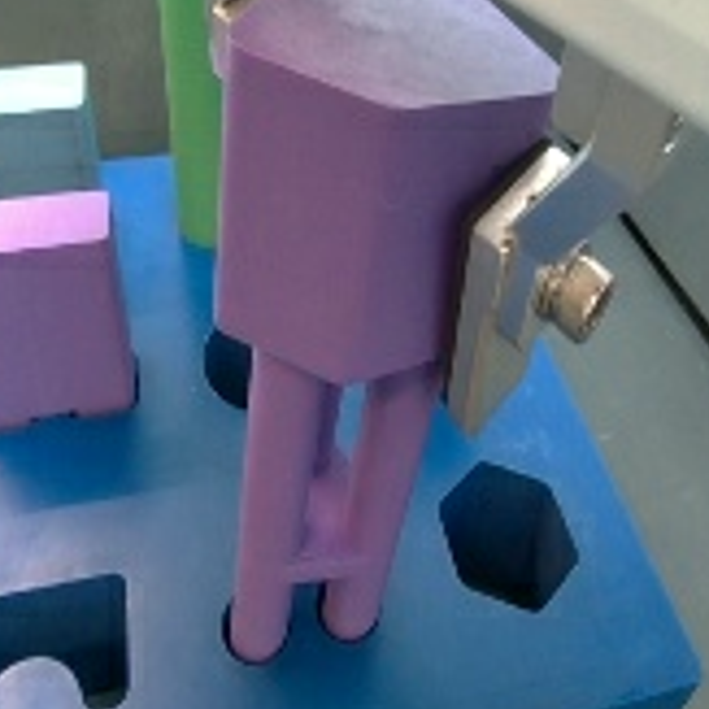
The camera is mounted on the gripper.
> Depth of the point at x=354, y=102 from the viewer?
About 103 millimeters.
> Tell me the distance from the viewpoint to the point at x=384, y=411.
About 149 millimeters.
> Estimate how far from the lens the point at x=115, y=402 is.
About 225 millimeters.
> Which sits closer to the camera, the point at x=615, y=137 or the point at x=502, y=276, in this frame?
The point at x=615, y=137.
